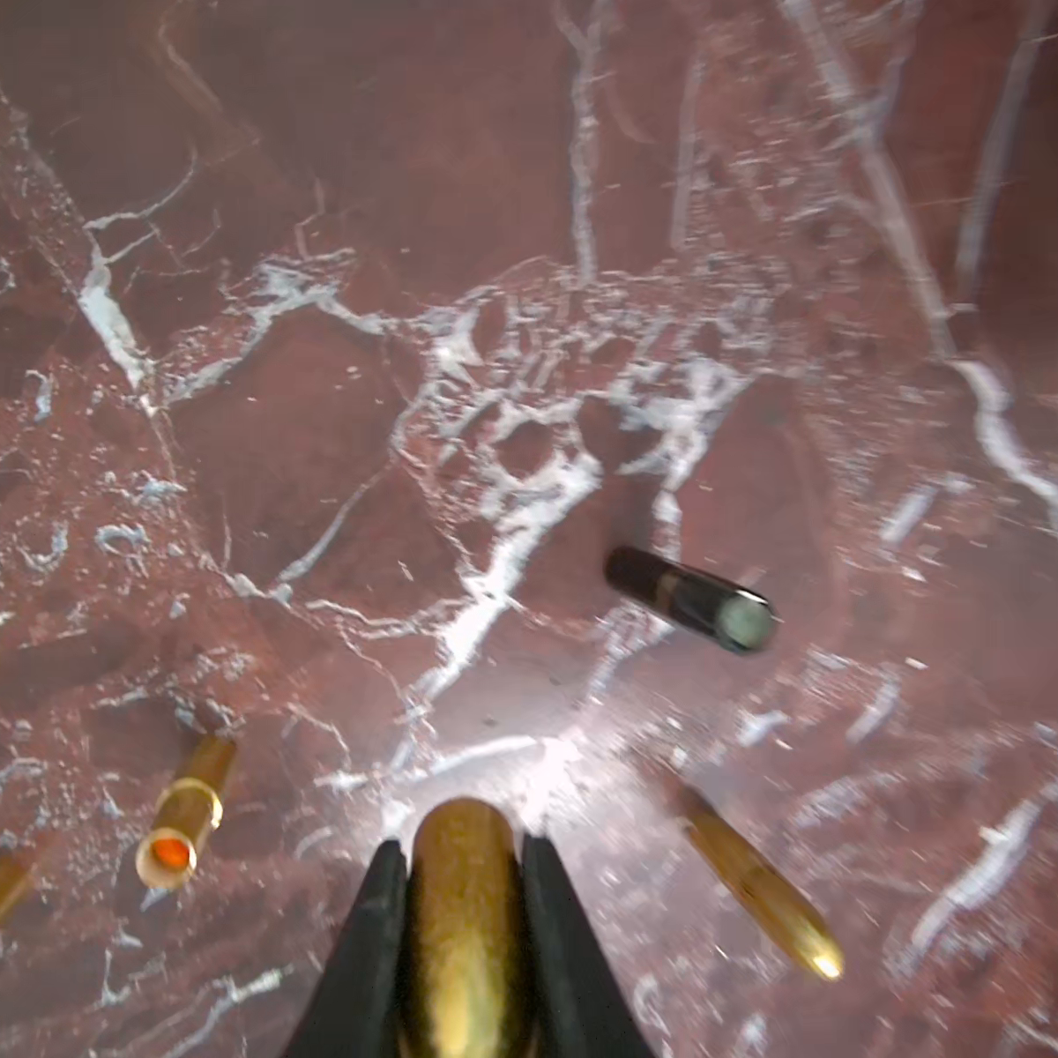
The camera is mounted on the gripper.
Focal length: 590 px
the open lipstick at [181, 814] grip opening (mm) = 20
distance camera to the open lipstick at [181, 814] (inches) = 7.1
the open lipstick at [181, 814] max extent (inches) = 2.2
